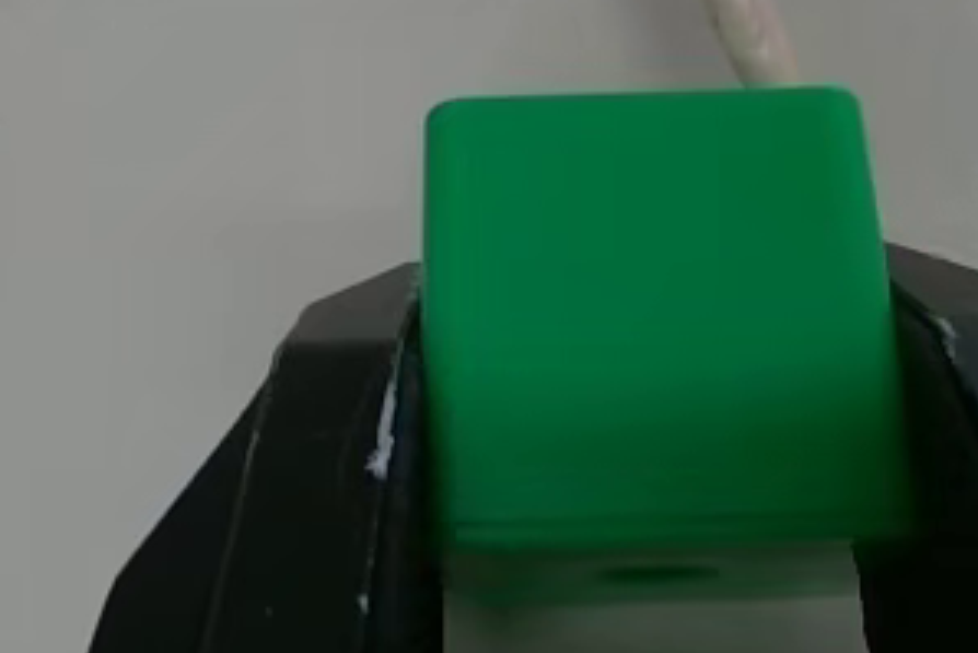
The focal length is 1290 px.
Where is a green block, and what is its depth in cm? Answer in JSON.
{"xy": [658, 329], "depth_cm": 7.5}
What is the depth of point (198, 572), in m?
0.064
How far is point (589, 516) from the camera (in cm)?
7.2
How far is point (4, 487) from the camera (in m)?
0.099
